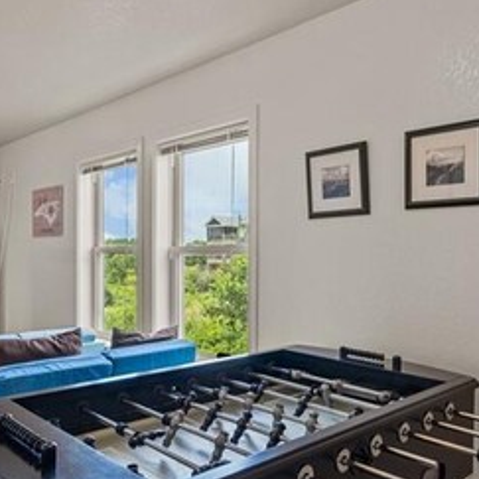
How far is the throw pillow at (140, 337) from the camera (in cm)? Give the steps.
Edge pixels: (110, 338), (178, 335)
True size ≈ 38.8 cm
Size in pixels = √((178 - 110)² + (338 - 335)²) = 68 px
Focal length ≈ 550 px
Depth = focal length × true size / size in pixels = 550 × 38.8 / 68 = 313.8 cm
